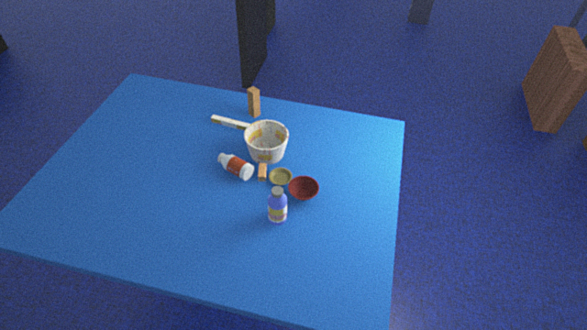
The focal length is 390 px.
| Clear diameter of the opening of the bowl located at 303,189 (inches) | 3.2 |
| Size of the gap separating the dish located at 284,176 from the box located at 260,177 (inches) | 0.4 |
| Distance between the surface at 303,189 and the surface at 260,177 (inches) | 5.1 |
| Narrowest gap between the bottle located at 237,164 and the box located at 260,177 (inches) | 0.6 |
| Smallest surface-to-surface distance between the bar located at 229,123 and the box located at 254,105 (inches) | 2.0 |
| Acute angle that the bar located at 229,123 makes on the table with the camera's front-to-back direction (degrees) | 73 |
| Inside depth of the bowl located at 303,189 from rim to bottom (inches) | 1.3 |
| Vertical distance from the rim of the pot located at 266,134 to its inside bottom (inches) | 2.9 |
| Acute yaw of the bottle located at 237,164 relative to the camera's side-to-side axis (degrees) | 34 |
